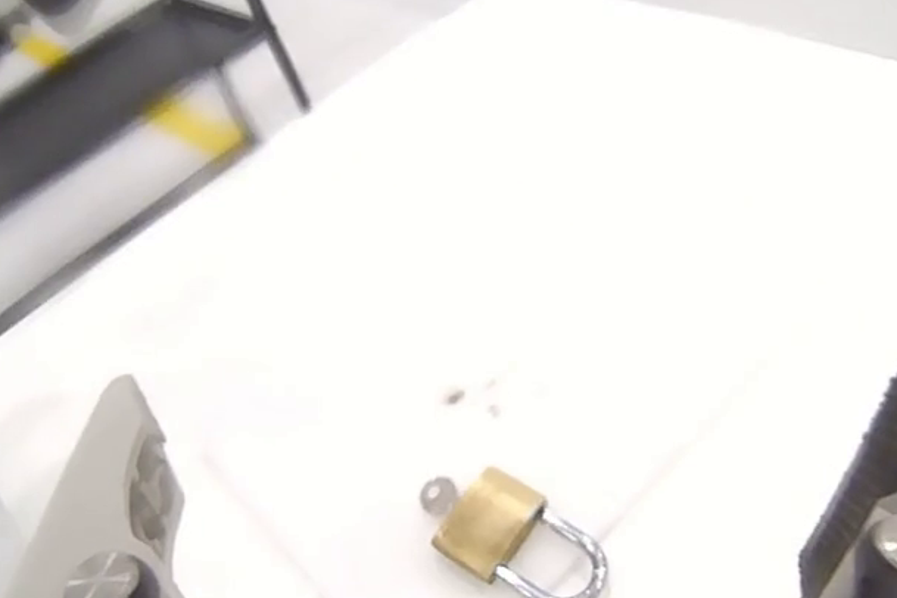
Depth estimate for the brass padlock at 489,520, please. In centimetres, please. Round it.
31 centimetres, roughly.

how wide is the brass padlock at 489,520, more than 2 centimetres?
Yep.

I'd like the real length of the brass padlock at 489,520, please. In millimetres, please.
About 96 millimetres.

